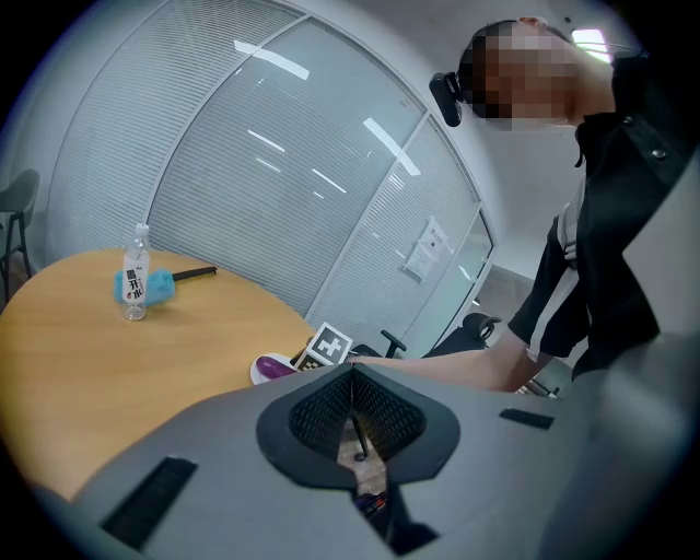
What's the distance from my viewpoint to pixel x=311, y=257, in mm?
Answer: 972
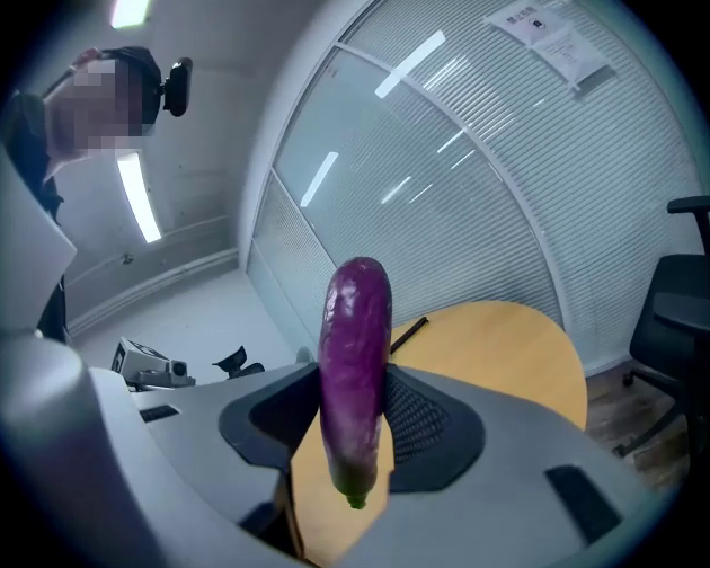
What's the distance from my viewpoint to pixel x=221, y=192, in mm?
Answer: 2192
